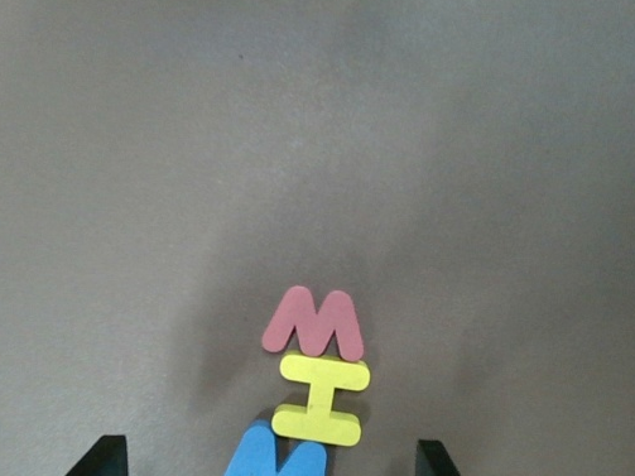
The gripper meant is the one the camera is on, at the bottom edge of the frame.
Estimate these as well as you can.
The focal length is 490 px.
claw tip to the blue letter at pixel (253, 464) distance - 1.2cm.
